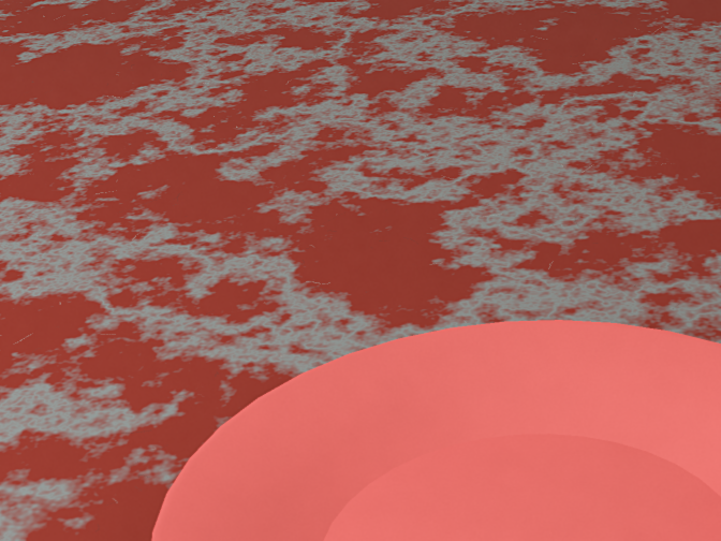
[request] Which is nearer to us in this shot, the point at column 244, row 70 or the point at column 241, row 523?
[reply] Pretty sure it's the point at column 241, row 523.
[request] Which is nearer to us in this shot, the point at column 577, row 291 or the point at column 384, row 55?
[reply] The point at column 577, row 291.
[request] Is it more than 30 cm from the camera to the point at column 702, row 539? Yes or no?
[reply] Yes
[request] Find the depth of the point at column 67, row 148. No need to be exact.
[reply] 88 cm from the camera.
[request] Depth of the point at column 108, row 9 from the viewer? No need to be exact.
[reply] Somewhere near 110 cm.
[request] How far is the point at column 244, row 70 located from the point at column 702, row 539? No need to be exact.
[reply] Approximately 53 cm.
